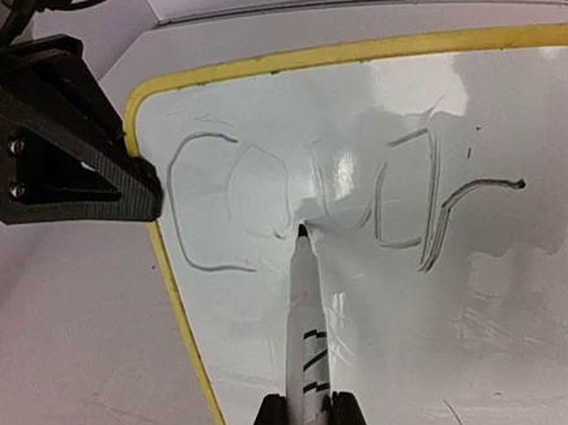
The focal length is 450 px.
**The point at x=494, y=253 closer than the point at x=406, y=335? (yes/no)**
yes

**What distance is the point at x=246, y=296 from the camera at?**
~6.5 inches

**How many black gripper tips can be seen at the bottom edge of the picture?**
There are two black gripper tips.

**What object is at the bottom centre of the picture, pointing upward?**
A white marker

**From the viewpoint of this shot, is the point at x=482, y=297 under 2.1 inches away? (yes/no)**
no

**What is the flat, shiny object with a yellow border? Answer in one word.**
Whiteboard

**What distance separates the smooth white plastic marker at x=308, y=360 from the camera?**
~4.0 inches

